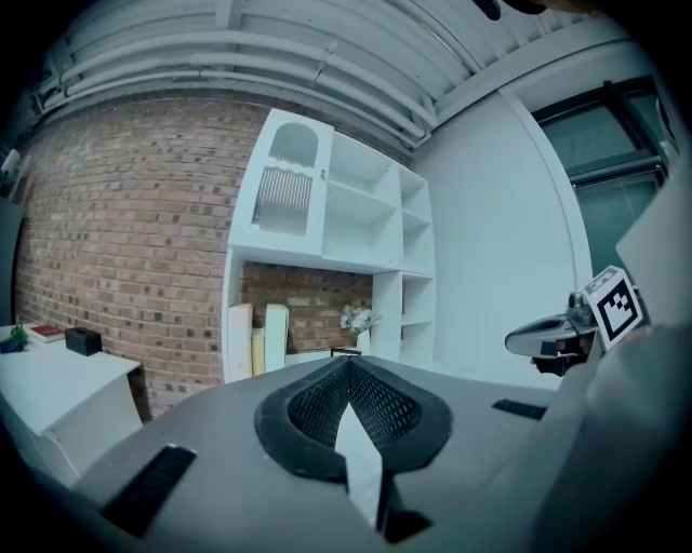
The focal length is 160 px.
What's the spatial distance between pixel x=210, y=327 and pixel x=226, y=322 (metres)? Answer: 0.356 metres
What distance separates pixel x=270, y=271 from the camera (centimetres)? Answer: 75.9 centimetres
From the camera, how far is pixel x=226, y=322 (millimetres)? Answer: 404 millimetres
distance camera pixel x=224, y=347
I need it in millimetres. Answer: 394 millimetres
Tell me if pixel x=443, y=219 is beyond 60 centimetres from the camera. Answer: yes
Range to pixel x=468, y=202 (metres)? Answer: 1.000 metres
